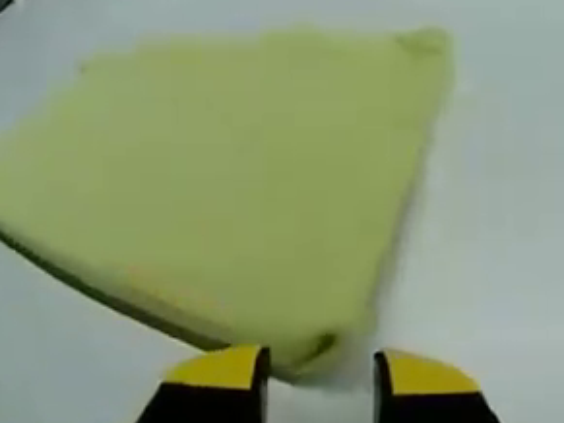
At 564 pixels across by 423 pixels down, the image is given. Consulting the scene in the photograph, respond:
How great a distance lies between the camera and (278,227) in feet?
0.582

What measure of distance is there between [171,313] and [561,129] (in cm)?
20.4

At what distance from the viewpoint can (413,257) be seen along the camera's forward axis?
0.155 meters

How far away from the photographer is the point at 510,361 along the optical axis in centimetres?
11.8

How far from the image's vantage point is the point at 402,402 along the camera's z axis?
0.084m

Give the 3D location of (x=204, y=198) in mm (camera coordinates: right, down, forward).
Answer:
(-39, -6, 202)

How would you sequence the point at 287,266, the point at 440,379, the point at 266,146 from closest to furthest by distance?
the point at 440,379, the point at 287,266, the point at 266,146

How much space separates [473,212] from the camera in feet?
0.520

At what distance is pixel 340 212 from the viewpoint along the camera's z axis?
17.3cm

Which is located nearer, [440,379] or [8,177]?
[440,379]

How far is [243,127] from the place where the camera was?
0.230 m

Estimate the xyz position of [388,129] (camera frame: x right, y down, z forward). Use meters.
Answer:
(0.053, -0.041, 0.197)

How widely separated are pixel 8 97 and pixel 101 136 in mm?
320

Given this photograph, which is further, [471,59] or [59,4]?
[59,4]

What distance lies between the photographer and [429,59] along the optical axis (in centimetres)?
22.6

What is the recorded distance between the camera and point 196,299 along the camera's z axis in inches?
6.51

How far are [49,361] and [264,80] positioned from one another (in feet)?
0.694

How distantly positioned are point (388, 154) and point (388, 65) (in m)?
0.078

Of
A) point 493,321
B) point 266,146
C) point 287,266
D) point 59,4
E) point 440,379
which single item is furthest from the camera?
point 59,4

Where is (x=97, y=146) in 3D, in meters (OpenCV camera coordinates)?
(-0.131, -0.043, 0.267)

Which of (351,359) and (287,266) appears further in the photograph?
(287,266)

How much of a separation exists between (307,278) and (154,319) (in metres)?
0.073

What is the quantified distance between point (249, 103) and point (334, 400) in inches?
6.96
